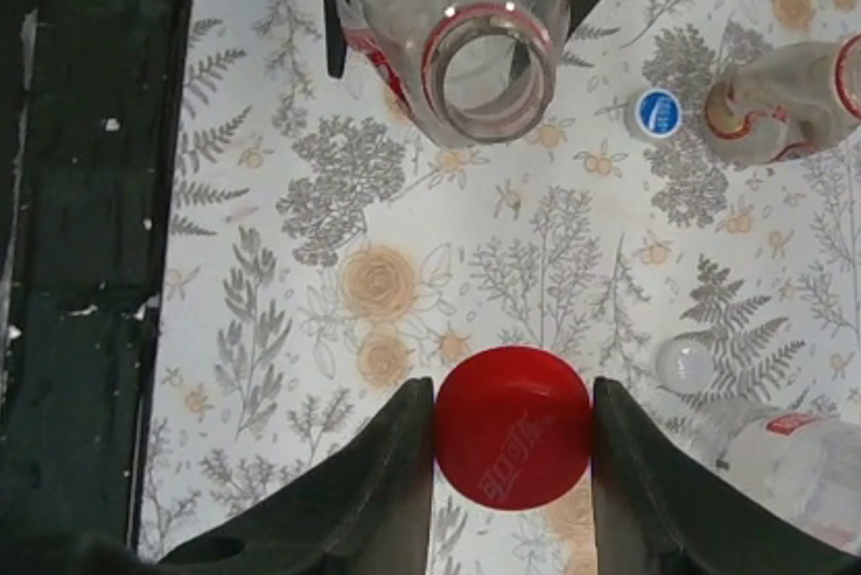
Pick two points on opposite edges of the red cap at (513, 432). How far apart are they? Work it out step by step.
Real size ≈ 3.0 cm
Edges: (513, 347), (513, 509)
Size in pixels = 509 - 347 = 162 px
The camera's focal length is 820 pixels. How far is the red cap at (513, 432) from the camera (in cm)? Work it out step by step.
Distance = focal length × real size / size in pixels = 820 × 3.0 / 162 = 15.2 cm
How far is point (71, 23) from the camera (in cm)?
40.3
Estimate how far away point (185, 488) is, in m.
0.41
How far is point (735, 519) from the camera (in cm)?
8.4
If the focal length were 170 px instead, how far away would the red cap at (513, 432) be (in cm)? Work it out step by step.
Distance = focal length × real size / size in pixels = 170 × 3.0 / 162 = 3.1 cm
